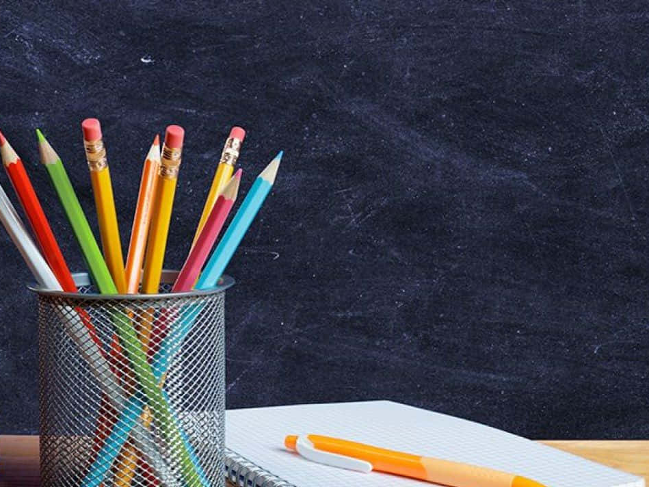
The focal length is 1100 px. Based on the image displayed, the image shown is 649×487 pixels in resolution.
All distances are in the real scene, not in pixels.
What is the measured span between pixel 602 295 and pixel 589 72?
31cm

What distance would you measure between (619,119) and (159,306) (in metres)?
1.07

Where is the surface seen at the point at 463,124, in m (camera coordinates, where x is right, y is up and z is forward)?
(0.19, 0.16, 1.53)

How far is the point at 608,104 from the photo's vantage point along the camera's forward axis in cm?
155

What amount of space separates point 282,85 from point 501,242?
375 mm

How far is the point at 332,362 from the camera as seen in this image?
5.06ft

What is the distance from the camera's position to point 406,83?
4.99ft

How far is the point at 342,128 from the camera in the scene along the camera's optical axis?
1521 mm

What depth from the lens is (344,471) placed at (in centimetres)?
72

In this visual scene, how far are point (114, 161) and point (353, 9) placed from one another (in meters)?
0.39

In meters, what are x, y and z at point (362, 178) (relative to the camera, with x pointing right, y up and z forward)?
(0.05, 0.09, 1.53)

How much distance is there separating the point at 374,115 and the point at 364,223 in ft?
0.49

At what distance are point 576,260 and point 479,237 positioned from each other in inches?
5.5

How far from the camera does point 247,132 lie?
151 centimetres

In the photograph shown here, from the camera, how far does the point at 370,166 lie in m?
1.53

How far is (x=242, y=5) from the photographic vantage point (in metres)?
1.50

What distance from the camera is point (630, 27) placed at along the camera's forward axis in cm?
156

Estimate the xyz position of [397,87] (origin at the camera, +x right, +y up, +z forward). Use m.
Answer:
(0.10, 0.21, 1.52)
